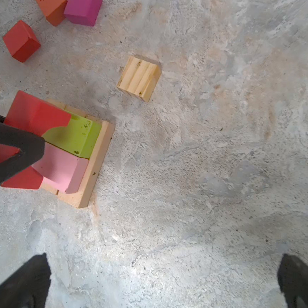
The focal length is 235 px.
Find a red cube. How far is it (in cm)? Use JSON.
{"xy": [21, 41], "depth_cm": 25.6}
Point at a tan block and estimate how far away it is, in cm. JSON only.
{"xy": [139, 78], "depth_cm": 21.0}
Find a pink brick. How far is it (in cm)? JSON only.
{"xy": [60, 169], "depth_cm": 19.7}
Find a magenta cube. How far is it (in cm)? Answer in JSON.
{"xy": [82, 6], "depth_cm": 24.2}
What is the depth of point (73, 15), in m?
0.24
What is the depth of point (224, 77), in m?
0.20
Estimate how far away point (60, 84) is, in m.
0.25
